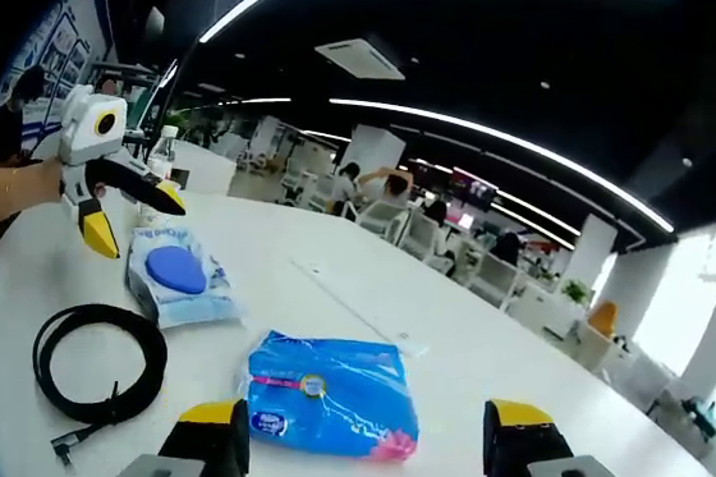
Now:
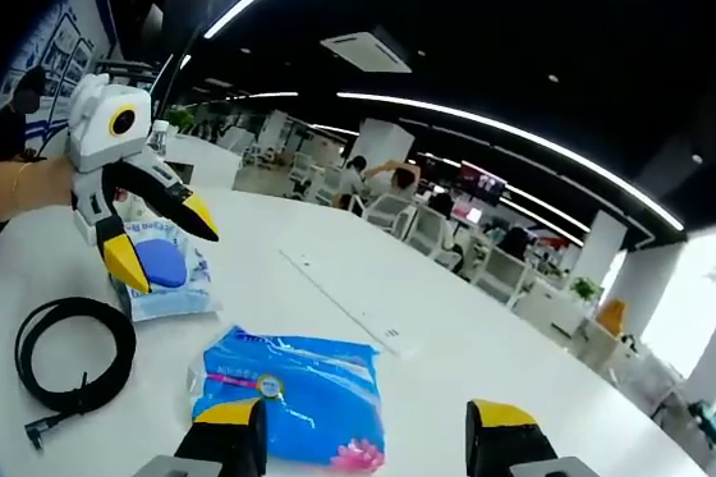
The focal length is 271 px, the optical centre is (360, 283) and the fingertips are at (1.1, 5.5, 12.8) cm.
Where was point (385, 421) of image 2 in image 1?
[418, 412]
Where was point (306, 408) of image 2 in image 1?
[348, 404]
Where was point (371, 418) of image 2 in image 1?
[406, 409]
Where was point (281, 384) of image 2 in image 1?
[324, 383]
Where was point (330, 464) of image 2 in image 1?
[368, 454]
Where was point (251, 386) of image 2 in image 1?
[295, 386]
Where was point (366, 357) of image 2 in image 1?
[394, 356]
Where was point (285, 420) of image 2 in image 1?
[329, 415]
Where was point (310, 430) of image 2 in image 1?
[351, 423]
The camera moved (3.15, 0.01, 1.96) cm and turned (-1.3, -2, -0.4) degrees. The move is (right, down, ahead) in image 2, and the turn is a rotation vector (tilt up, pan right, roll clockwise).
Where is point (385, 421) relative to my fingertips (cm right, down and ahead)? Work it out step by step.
Same point in image 1: (418, 412)
Lens distortion: too large to triangulate
Depth ≈ 22.4 cm
Right of the camera ≈ 2.3 cm
Down from the camera ≈ 12.6 cm
From the fingertips = (right, down, depth) - fingertips = (2.3, 12.6, 22.4) - (1.1, 5.5, 12.8) = (1.2, 7.1, 9.6) cm
Between the fingers? no
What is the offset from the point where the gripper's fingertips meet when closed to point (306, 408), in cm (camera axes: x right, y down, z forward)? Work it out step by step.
Same point in image 1: (348, 404)
Lens distortion: too large to triangulate
Depth ≈ 15.7 cm
Right of the camera ≈ -3.4 cm
Down from the camera ≈ 7.9 cm
From the fingertips = (right, down, depth) - fingertips = (-3.4, 7.9, 15.7) - (1.1, 5.5, 12.8) = (-4.5, 2.4, 2.9) cm
Between the fingers? no
